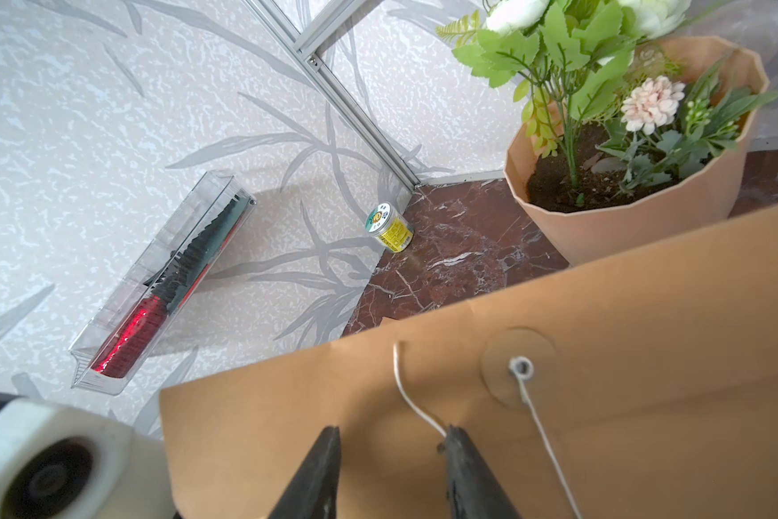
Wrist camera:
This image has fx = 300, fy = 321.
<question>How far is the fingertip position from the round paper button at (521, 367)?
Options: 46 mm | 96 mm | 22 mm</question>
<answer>46 mm</answer>
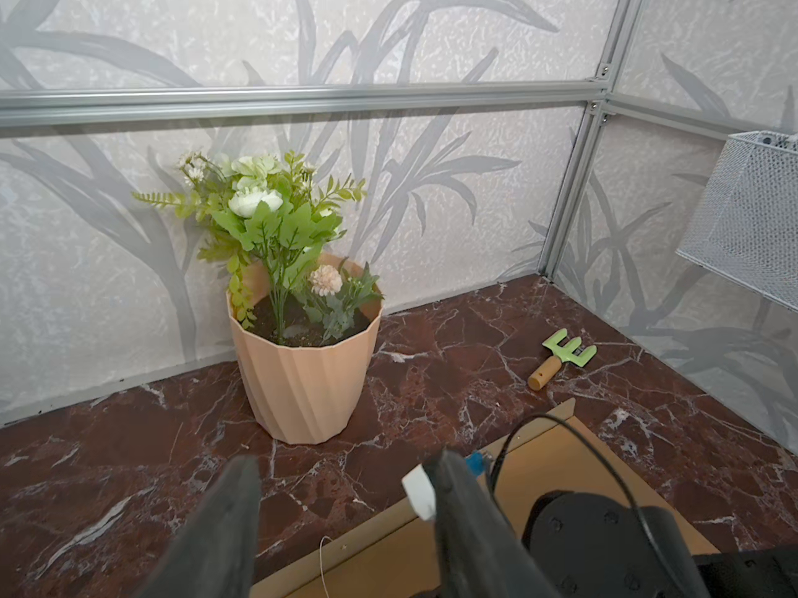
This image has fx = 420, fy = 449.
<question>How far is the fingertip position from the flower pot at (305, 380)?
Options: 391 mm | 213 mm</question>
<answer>391 mm</answer>
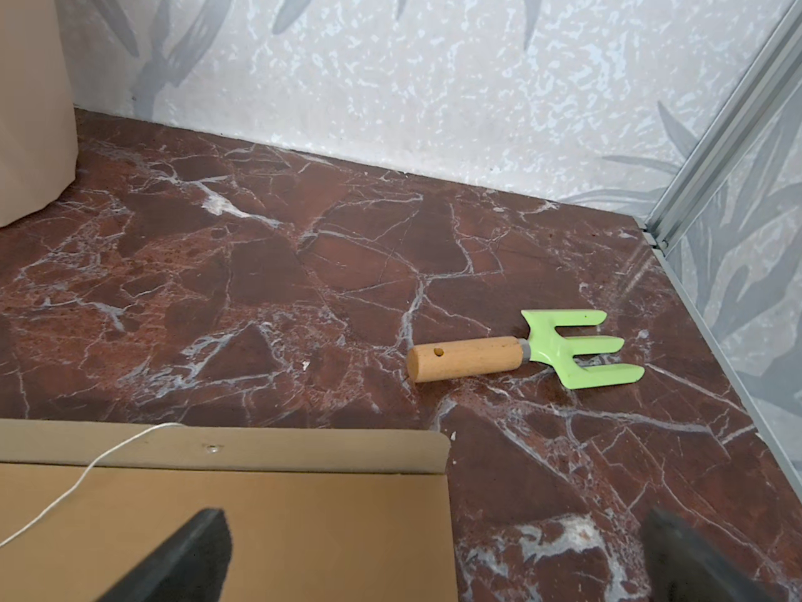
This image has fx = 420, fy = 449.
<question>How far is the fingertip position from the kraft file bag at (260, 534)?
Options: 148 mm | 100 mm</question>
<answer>148 mm</answer>
